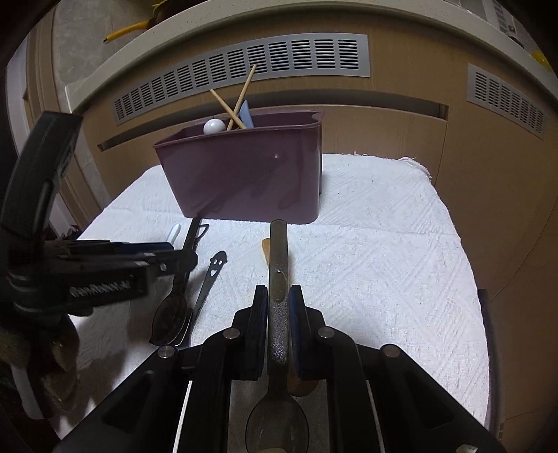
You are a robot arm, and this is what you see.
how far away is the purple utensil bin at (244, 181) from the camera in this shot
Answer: 20.8cm.
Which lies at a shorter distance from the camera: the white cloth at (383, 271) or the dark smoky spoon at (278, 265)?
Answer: The dark smoky spoon.
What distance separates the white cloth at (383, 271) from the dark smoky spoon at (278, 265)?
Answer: 9.6cm.
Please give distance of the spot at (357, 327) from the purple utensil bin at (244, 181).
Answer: 16.6cm.
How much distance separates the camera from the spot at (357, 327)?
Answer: 13.8cm.
